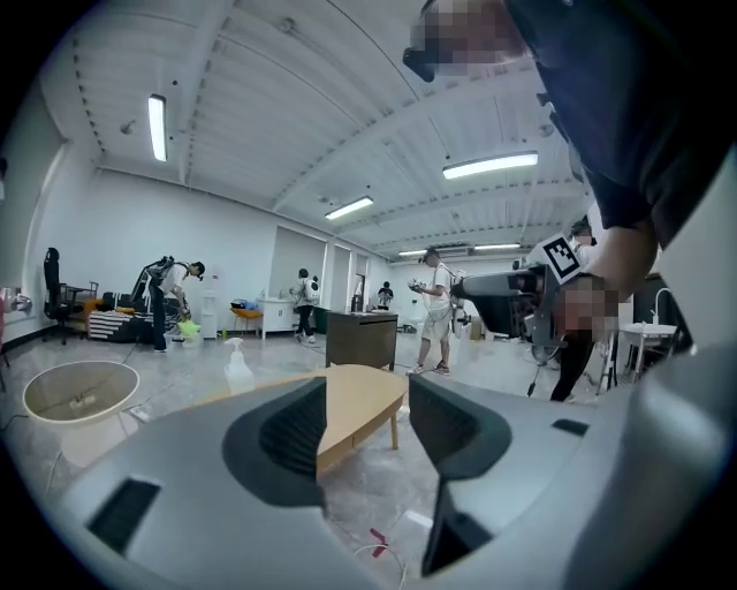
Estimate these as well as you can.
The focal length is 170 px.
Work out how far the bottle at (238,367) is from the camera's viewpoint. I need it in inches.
15.2 inches
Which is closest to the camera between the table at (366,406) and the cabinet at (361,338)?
the table
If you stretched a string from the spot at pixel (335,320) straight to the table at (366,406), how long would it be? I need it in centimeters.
118.2 centimeters
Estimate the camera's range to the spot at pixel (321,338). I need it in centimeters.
363.2 centimeters
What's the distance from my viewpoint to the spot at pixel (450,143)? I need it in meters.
1.626 meters
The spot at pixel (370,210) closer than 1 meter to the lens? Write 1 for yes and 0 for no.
0
